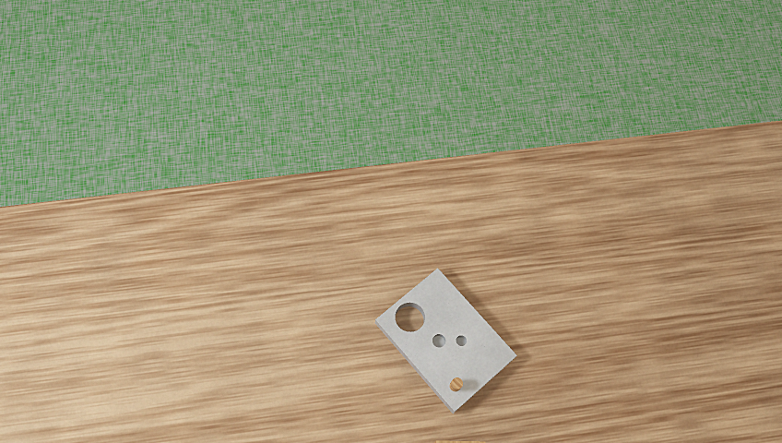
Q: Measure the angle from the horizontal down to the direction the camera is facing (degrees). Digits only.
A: 69
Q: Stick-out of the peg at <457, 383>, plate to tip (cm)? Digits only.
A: 2
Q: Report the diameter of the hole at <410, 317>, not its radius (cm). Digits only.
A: 3
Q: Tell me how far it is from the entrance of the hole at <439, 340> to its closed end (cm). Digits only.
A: 1
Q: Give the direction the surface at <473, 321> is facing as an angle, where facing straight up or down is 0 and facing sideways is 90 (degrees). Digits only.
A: 0
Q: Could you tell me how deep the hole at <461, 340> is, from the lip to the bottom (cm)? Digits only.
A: 1
